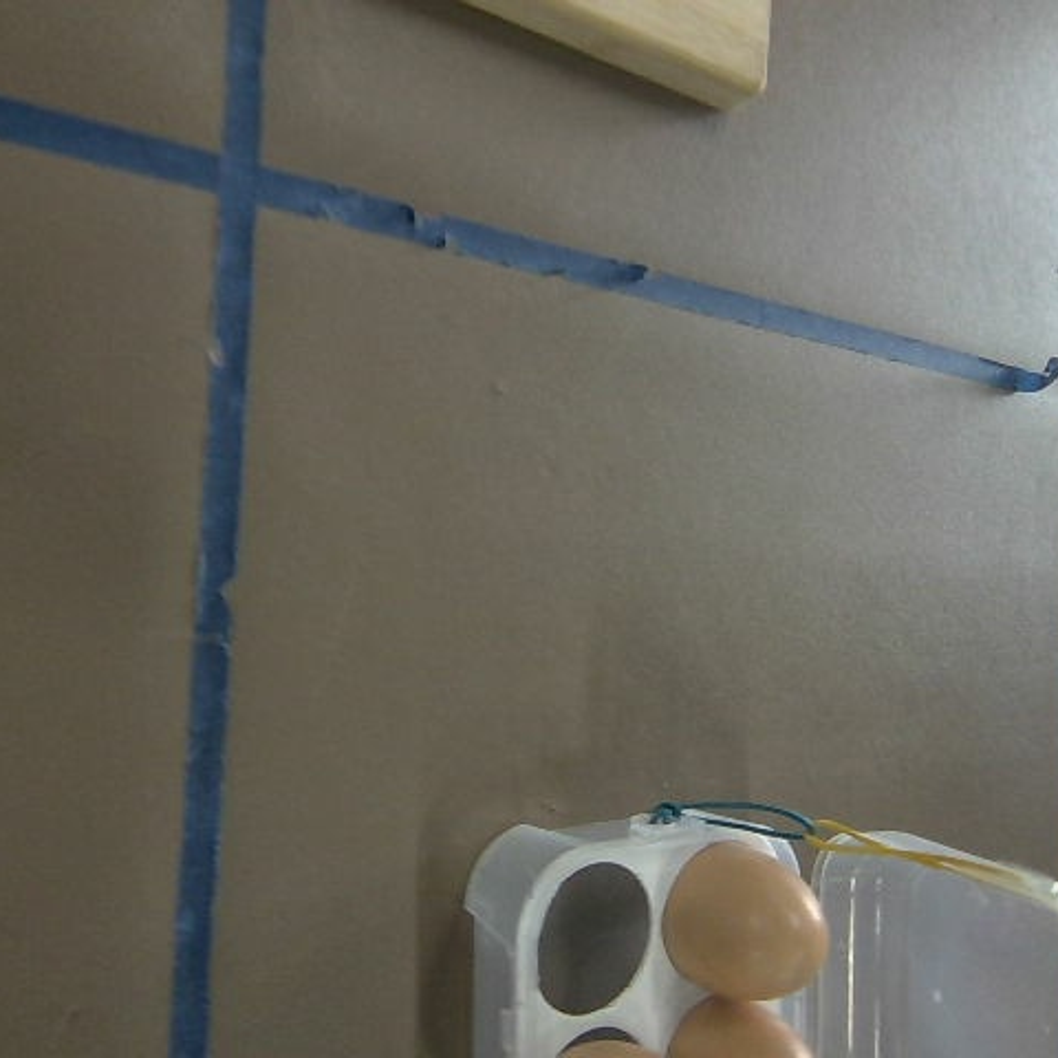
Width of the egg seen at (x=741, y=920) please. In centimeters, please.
Looks like 4.5 cm.
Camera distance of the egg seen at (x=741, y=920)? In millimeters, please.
The camera is 289 mm from the egg seen at (x=741, y=920).
